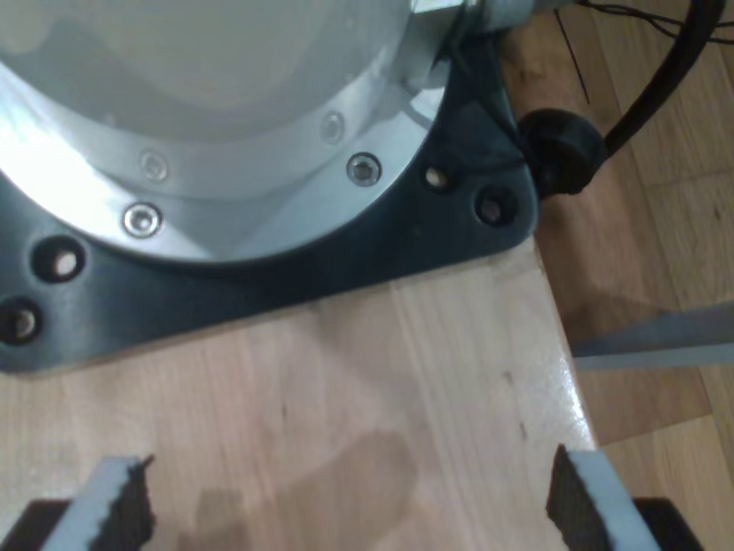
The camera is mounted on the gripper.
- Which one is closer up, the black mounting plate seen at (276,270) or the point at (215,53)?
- The point at (215,53).
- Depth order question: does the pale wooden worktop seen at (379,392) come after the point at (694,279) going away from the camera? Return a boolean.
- False
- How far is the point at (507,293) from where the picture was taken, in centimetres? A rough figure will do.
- 19cm.
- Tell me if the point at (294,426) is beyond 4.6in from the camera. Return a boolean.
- True
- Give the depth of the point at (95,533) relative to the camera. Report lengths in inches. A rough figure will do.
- 4in.
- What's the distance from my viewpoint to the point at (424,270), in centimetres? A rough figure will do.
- 18cm.
